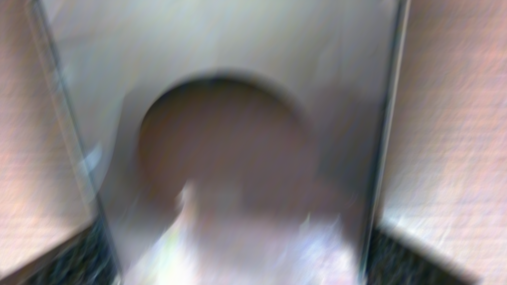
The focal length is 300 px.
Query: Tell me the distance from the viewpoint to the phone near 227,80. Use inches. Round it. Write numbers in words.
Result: Three inches
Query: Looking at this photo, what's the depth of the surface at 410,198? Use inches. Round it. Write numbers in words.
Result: Four inches
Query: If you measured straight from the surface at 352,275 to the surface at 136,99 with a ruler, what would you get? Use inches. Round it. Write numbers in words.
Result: Three inches
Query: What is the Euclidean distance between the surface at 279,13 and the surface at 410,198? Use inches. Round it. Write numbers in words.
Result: Three inches
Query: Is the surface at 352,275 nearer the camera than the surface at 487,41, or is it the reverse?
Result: The surface at 487,41
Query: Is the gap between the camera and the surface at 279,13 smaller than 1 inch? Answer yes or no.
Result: No
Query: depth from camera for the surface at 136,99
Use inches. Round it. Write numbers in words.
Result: Three inches
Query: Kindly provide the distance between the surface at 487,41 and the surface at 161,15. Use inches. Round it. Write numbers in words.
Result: Three inches
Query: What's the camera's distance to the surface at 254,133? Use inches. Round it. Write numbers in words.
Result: Three inches
